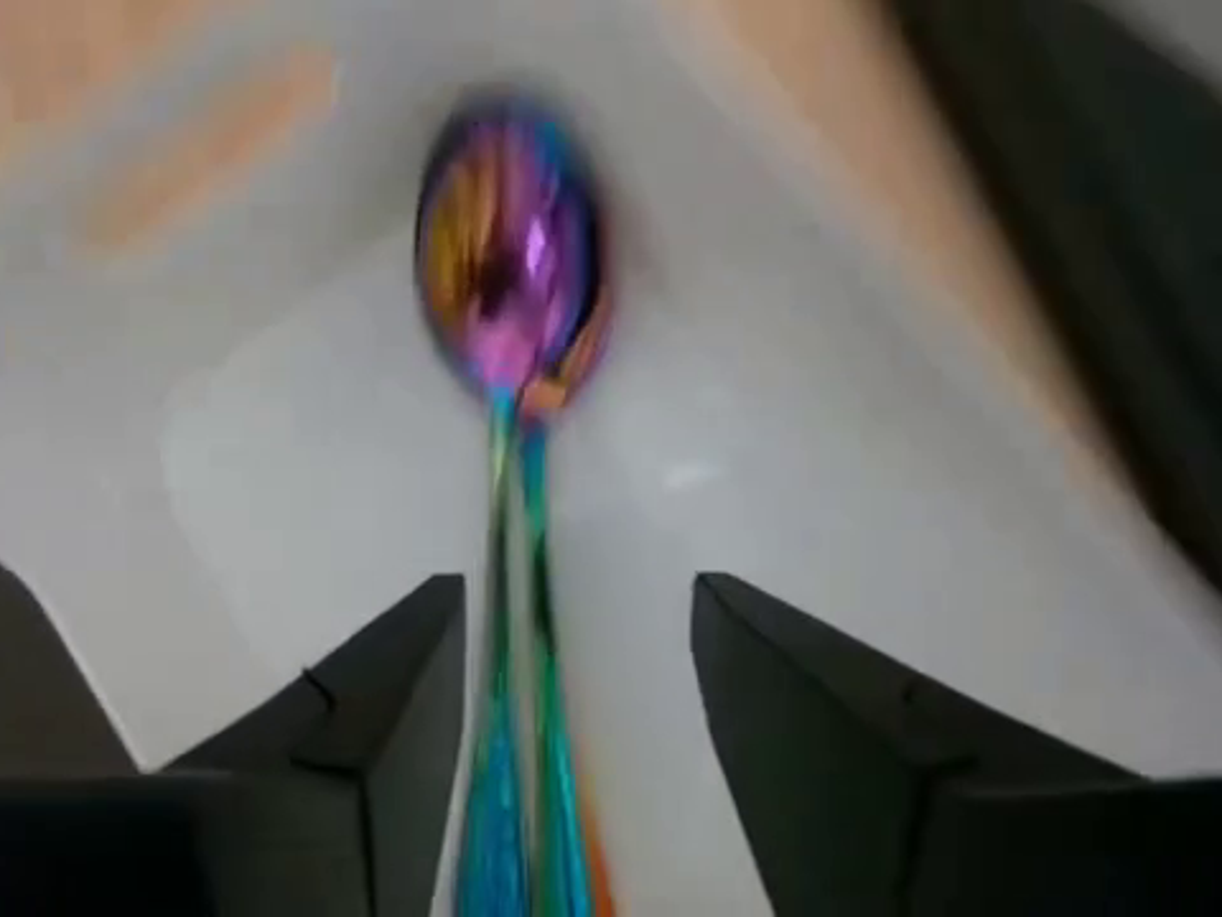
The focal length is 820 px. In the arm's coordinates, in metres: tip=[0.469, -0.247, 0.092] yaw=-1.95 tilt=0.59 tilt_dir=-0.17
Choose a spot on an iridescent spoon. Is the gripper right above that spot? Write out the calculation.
Iridescent spoon: at (512, 233)
Going straight down, the gripper lands at: (591, 620)
Error right in the picture ≈ -0.013 m
Error up in the picture ≈ 0.073 m
Picture right, in the arm's axes = (cos(yaw), sin(yaw)) = (cos(-1.95), sin(-1.95)) = (-0.370, -0.929)
Picture up, in the arm's axes = (-sin(yaw), cos(yaw)) = (0.929, -0.370)
Move = error right × picture right + error up × picture up = -0.013 × (-0.370, -0.929) + 0.073 × (0.929, -0.370) = (0.073, -0.015) m
Target = tip + move = (0.469, -0.247) + (0.073, -0.015) = (0.542, -0.262) m
Length of the move = √(0.073² + (-0.015)²) = 0.075 m
Lined up (within 0.02 m)? 0.075 ≥ 0.02, so no
